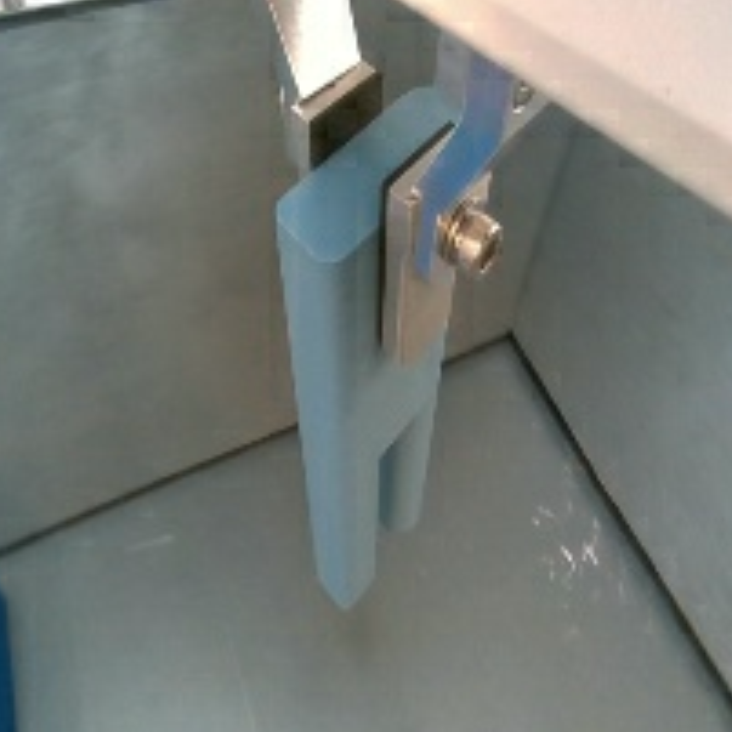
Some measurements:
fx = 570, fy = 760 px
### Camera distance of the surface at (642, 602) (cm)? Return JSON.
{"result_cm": 35.1}

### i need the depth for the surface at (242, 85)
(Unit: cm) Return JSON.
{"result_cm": 34.5}

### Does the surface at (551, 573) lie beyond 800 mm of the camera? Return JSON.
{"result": false}

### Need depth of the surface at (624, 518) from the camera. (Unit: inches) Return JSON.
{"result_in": 14.5}

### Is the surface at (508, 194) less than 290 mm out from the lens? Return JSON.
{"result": false}

